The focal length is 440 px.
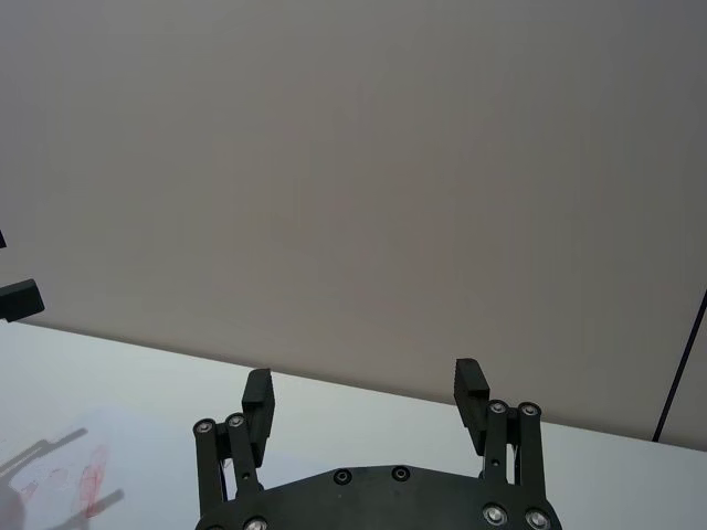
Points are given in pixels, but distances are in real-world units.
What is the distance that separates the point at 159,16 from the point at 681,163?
0.414 meters

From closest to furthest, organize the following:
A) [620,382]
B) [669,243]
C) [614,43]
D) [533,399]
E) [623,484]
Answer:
[614,43], [669,243], [623,484], [620,382], [533,399]

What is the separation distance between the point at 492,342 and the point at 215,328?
0.295 m

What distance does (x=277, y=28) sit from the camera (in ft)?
1.096

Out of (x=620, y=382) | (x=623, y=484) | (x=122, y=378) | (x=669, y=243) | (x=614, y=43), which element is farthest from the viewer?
(x=122, y=378)

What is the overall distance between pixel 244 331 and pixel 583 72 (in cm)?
38.9

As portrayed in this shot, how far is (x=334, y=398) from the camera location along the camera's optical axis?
1.445 ft

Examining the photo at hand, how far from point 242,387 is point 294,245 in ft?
0.531

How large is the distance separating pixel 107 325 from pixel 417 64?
1.528ft

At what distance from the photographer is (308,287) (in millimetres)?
430

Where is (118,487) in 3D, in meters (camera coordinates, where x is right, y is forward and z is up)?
(-0.184, 0.339, -0.175)

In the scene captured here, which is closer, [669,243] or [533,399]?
[669,243]

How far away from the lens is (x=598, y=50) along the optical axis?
0.286 m

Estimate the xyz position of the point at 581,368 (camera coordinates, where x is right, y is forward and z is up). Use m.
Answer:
(0.206, 0.388, -0.092)

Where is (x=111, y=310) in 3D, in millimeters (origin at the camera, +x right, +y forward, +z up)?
(-290, 520, -55)

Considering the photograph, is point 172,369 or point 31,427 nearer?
point 31,427

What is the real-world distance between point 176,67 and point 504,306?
1.154ft

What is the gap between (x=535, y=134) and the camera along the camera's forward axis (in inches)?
12.52

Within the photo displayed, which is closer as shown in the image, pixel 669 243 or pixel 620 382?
pixel 669 243

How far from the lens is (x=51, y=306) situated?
1.796 feet

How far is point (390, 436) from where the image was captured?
395 mm

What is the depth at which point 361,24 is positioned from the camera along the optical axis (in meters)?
0.318

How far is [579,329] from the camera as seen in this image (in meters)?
0.374
